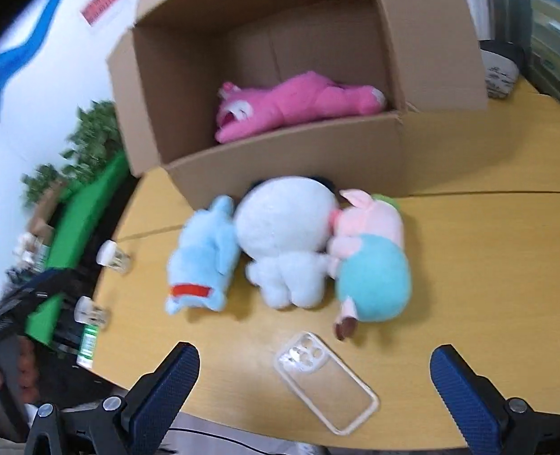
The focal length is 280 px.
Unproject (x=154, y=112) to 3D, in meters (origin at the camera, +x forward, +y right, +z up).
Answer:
(0.476, -0.250, 0.231)

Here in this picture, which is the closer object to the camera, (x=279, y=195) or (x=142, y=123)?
(x=279, y=195)

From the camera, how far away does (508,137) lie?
0.421 meters

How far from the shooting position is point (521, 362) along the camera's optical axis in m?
0.221

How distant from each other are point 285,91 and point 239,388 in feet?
1.777

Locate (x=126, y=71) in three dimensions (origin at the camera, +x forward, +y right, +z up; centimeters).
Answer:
(44.9, -33.0, 33.4)

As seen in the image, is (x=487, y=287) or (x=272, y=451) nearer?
(x=487, y=287)

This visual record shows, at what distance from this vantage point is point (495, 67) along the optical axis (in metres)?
0.494

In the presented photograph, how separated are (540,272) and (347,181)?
0.347 m

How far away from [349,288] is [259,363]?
18.9cm

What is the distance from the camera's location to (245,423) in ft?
1.083

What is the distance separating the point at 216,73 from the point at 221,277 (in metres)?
0.570

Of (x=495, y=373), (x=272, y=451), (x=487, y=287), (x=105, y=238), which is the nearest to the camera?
(x=495, y=373)

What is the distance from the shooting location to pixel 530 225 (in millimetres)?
313

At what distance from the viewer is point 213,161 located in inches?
18.27

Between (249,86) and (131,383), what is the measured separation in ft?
2.495

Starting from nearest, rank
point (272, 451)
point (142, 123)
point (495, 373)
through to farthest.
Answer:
point (495, 373), point (142, 123), point (272, 451)

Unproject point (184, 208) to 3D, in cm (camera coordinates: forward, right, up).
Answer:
(68.2, -24.4, 5.3)

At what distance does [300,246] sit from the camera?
378 millimetres

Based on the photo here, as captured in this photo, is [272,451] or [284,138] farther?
[272,451]

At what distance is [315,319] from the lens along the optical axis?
1.263 feet

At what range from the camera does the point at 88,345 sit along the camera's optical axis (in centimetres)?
57.7

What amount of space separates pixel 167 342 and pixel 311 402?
30.5cm
